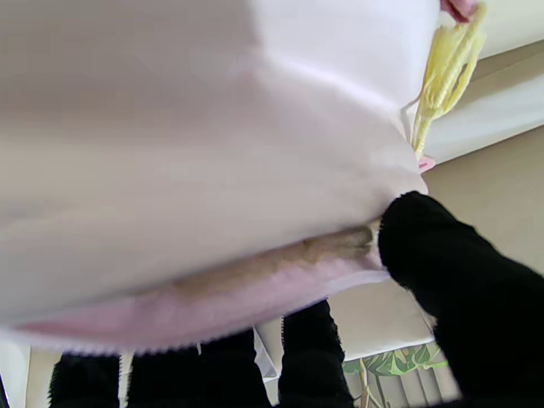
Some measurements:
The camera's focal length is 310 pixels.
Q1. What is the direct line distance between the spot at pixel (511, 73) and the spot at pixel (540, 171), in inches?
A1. Roughly 4.8 in in a straight line.

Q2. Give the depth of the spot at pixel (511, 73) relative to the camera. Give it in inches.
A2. That's 15.1 in.

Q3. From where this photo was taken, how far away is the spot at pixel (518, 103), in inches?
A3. That's 15.0 in.

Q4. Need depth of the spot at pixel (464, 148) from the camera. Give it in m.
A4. 0.396 m, roughly.

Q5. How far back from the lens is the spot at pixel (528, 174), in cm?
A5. 39.8 cm from the camera.

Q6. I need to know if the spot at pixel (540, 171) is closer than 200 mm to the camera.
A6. no

